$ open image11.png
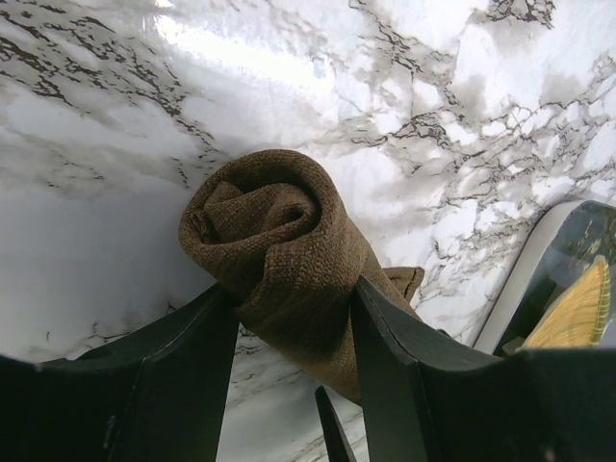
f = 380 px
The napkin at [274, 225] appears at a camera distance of 121 millimeters.
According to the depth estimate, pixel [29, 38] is 87 millimeters from the camera.
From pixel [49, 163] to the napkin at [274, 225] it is 64 millimeters.
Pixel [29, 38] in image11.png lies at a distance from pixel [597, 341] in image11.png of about 573 millimeters.
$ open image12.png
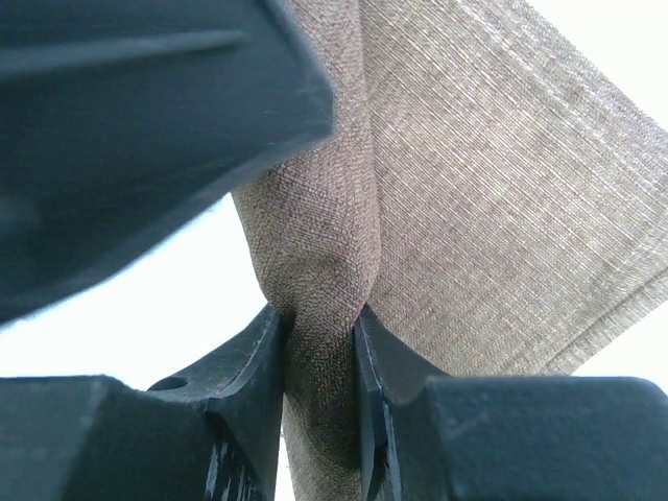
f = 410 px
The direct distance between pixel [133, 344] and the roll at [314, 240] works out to 98 millimeters.
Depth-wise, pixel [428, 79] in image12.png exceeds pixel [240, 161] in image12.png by 66 millimeters.
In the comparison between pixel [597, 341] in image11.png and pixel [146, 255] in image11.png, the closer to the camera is pixel [146, 255] in image11.png.
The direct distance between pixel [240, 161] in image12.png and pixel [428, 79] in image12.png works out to 90 millimeters.
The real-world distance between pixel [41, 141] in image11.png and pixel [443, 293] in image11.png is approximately 240 millimeters.
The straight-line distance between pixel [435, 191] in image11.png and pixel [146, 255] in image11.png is 150 millimeters.
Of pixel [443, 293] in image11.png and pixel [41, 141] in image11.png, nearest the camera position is pixel [41, 141] in image11.png.
